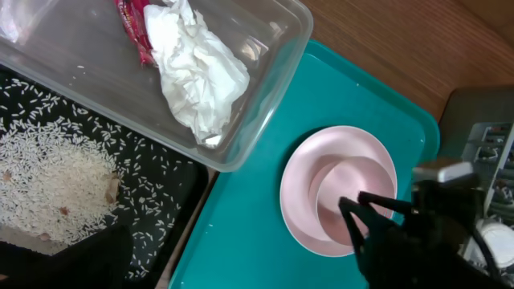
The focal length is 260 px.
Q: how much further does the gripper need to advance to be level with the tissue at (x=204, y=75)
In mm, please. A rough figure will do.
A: Around 235 millimetres forward.
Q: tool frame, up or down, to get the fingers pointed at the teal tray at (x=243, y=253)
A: Shift down.
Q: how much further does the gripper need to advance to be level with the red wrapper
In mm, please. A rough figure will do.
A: Around 232 millimetres forward.
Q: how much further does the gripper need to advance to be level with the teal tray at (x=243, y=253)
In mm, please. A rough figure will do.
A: Around 186 millimetres forward.
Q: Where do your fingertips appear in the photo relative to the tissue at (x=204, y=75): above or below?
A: The fingertips appear below the tissue at (x=204, y=75) in the photo.
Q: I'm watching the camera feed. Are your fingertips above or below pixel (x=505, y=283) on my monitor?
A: The fingertips appear above pixel (x=505, y=283) in the camera image.
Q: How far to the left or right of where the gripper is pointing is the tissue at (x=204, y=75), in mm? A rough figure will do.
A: 62 millimetres left.
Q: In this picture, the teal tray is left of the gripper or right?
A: Easy: left.
